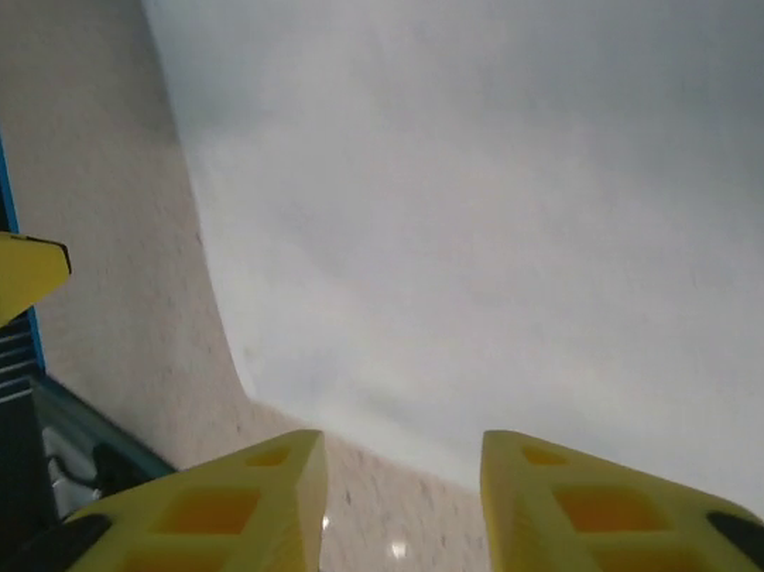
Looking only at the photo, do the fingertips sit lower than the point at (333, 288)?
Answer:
yes
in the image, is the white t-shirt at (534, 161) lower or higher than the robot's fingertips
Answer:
higher
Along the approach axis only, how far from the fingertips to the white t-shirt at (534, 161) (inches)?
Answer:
4.3 in
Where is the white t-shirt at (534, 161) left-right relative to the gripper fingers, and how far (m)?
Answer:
right 0.044 m
